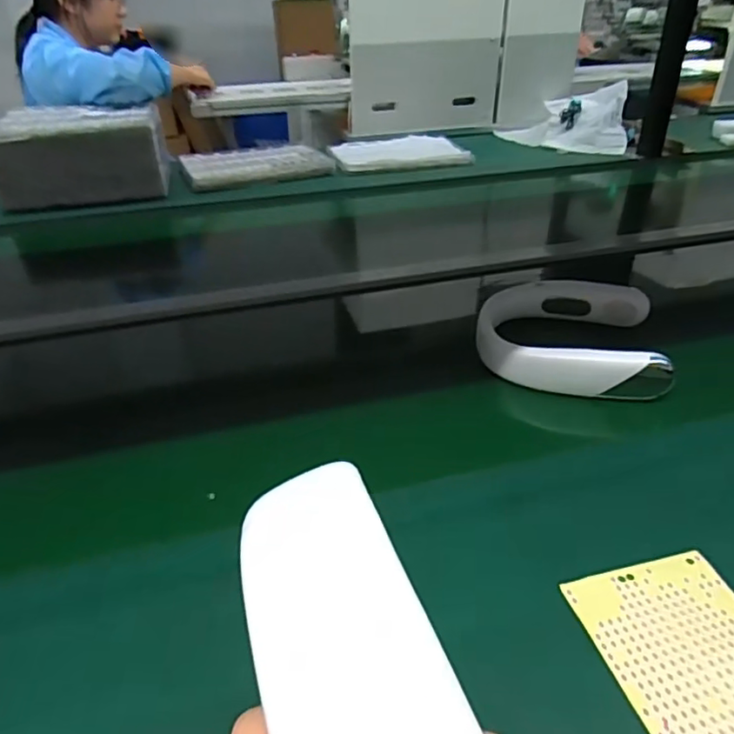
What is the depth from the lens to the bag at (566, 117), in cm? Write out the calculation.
Edge pixels: (493, 132), (626, 135)
Actual span across the line of sight ≈ 35.1 cm
Apparent span = √((626 - 493)² + (135 - 132)²) = 133 px
Focal length ≈ 580 px
Depth = focal length × actual span / apparent span = 580 × 35.1 / 133 = 153.1 cm
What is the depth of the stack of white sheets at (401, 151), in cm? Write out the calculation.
Edge pixels: (336, 163), (469, 150)
Actual span across the line of sight ≈ 32.8 cm
Apparent span = √((469 - 336)² + (163 - 150)²) = 134 px
Depth = focal length × actual span / apparent span = 580 × 32.8 / 134 = 142.0 cm
